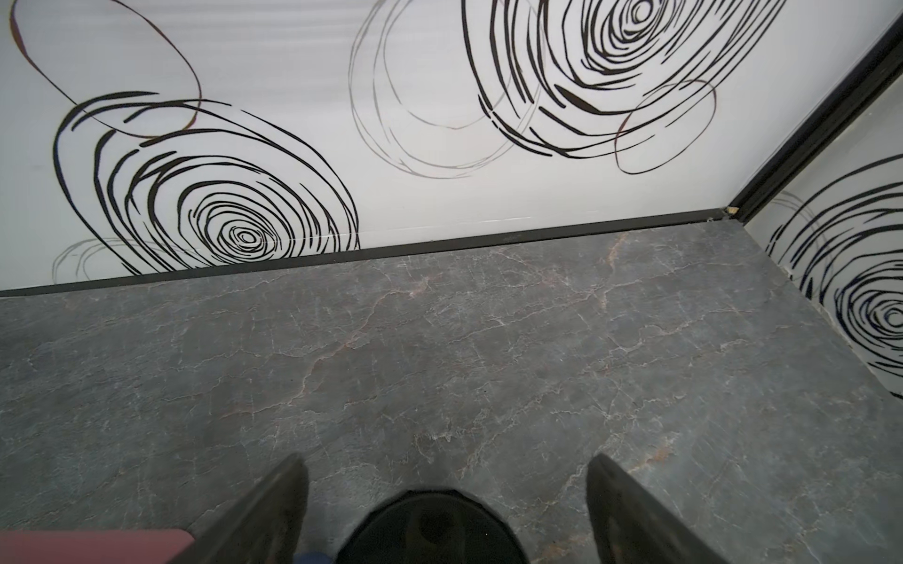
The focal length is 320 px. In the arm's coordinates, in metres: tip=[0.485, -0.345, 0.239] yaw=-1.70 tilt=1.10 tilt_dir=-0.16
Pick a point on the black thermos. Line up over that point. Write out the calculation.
Black thermos: pixel (429, 532)
Going straight down, the gripper lands at: (435, 508)
Error right in the picture ≈ -0.005 m
Error up in the picture ≈ -0.016 m
Picture right, in the arm's axes = (cos(yaw), sin(yaw)) = (cos(-1.70), sin(-1.70)) = (-0.129, -0.992)
Picture up, in the arm's axes = (-sin(yaw), cos(yaw)) = (0.992, -0.129)
Move = error right × picture right + error up × picture up = -0.005 × (-0.129, -0.992) + (-0.016) × (0.992, -0.129) = (-0.015, 0.007) m
Target = tip + move = (0.485, -0.345) + (-0.015, 0.007) = (0.470, -0.338) m
Length of the move = √((-0.015)² + 0.007²) = 0.017 m
Lined up before moving (within 0.02 m)? 0.017 < 0.02, so yes
